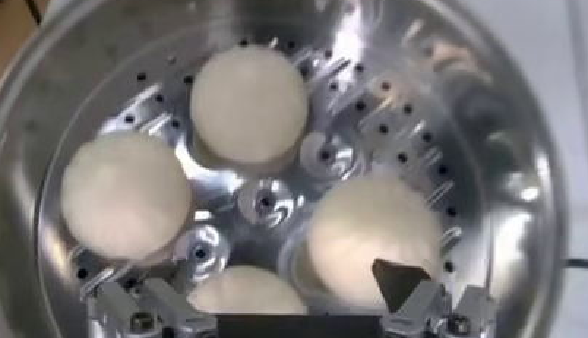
Query: What's the as-the-crow-flies distance from the surface at column 430, row 92 to the surface at column 139, row 62, in centimetres?
Result: about 20.5 cm
Query: So how far away from us is the surface at column 329, row 139 in this picture, in centimetres?
Result: about 32.2 cm
Query: Determine whether the surface at column 345, row 286 is positioned at a distance of less than 40 cm from the camera.
Result: yes
